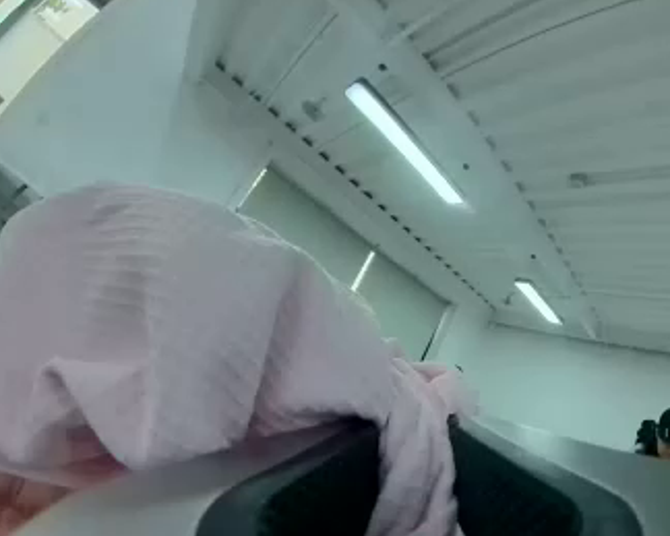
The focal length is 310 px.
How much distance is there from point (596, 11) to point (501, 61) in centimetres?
61.9

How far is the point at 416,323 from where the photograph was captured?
15.619ft

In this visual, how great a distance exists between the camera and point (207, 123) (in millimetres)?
3087

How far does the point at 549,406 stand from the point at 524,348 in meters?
1.078

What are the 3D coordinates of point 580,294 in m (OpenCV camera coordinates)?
(3.021, 0.350, 3.121)

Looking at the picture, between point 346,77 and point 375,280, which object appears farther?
point 375,280

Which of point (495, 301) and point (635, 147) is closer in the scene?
point (635, 147)

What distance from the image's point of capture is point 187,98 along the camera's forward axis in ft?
9.703

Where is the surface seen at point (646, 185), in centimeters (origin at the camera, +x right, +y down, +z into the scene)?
(210.0, -59.7, 144.6)

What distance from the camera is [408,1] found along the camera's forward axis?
1.455 m

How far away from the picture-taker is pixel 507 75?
151.4 centimetres

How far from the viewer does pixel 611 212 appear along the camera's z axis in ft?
6.088

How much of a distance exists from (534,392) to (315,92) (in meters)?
4.906

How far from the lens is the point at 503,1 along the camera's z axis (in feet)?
3.761

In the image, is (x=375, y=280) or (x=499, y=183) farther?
(x=375, y=280)

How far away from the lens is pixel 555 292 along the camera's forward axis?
3.362 metres

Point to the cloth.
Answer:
(145,321)

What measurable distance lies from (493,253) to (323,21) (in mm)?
3035
